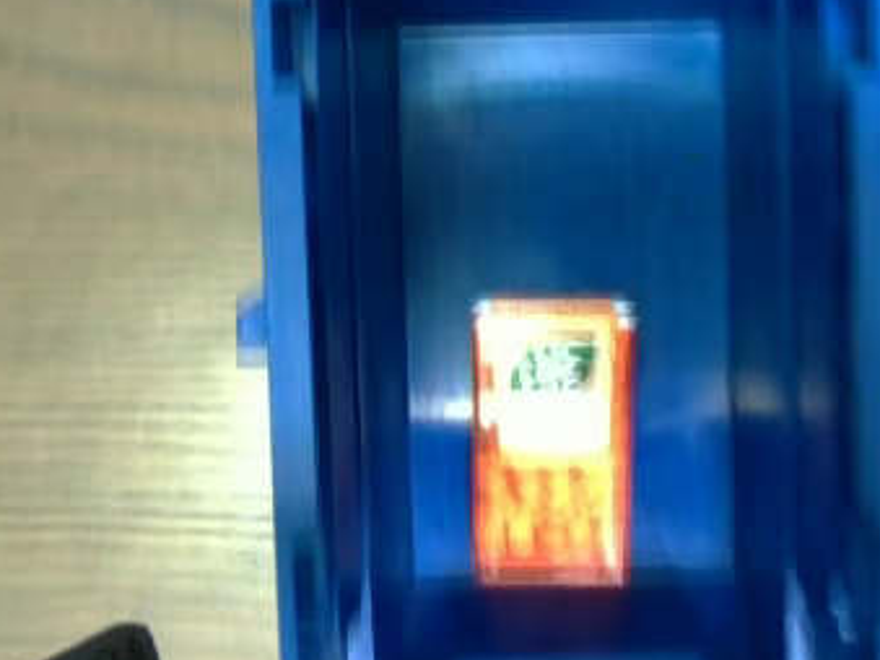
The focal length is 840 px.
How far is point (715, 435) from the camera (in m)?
0.21
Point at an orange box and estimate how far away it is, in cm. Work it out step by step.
Location: (549, 440)
Endpoints: (554, 297), (554, 585)
Span in pixels = 585 - 297 = 288 px
Real span ≈ 5.9 cm
Distance = focal length * real span / span in pixels = 840 * 5.9 / 288 = 17.2 cm
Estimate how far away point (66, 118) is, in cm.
21.5
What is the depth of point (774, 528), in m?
0.18
